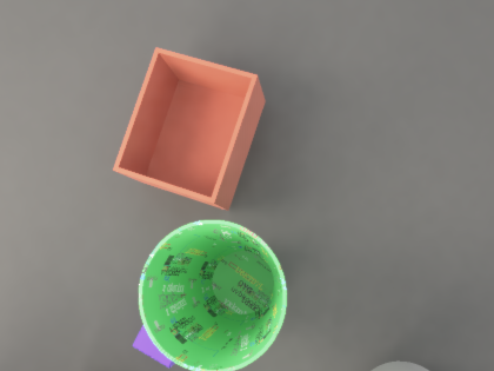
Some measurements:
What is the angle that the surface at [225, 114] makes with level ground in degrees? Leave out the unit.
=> 0
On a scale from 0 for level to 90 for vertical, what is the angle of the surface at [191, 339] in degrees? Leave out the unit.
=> 84
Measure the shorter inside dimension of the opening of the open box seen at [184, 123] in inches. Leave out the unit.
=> 2.8
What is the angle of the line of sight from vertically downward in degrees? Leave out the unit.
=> 12
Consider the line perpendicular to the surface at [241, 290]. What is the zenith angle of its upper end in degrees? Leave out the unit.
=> 0
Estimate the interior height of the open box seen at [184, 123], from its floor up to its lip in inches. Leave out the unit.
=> 2.0
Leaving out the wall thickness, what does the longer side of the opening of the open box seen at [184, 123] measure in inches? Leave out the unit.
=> 3.4
